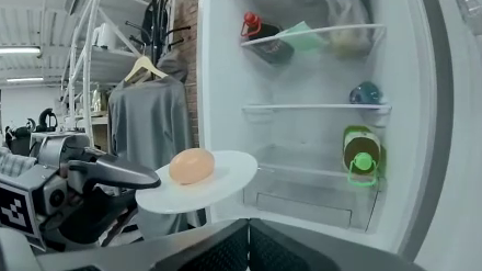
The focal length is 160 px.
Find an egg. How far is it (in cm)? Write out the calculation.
Location: (194, 164)
Endpoints: (170, 175), (213, 156)
Size in pixels = √((213 − 170)² + (175 − 156)²) = 47 px
Real size ≈ 5.5 cm
Distance from the camera = focal length × real size ÷ size in pixels = 160 × 5.5 ÷ 47 = 18.7 cm
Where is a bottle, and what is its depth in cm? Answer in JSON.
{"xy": [276, 51], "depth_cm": 54.8}
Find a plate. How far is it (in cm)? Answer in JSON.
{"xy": [225, 181], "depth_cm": 17.7}
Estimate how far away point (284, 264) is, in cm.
7.1
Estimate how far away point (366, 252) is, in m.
0.058
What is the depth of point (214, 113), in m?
0.403
